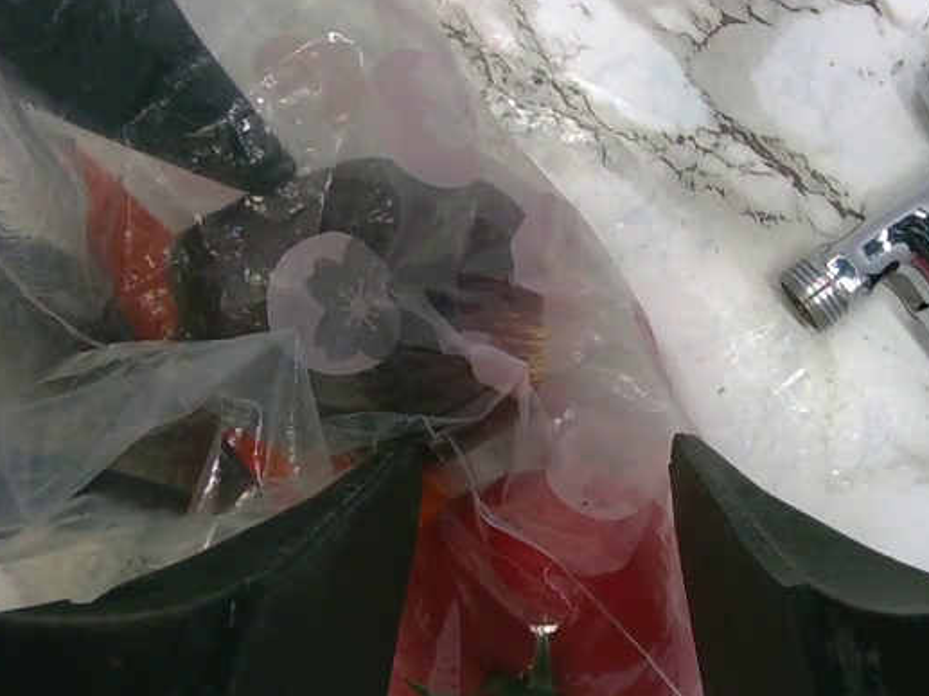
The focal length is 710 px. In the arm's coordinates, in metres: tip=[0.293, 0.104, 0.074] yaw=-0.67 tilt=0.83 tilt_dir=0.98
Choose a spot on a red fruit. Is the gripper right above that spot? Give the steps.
Red fruit: pixel (539, 673)
Spot straight below the gripper: (543, 450)
Gap right in the image ≈ 0.000 m
Gap up in the image ≈ -0.042 m
Image right, in the arm's axes = (cos(yaw), sin(yaw)) = (cos(-0.67), sin(-0.67)) = (0.784, -0.621)
Image up, in the arm's axes = (-sin(yaw), cos(yaw)) = (0.621, 0.784)
Move = gap right × image right + gap up × image up = 0.000 × (0.784, -0.621) + (-0.042) × (0.621, 0.784) = (-0.026, -0.033) m
Goal = tip + move = (0.293, 0.104) + (-0.026, -0.033) = (0.267, 0.071) m
Length of the move = √((-0.026)² + (-0.033)²) = 0.042 m
Lined up (within 0.02 m)? 0.042 ≥ 0.02, so no
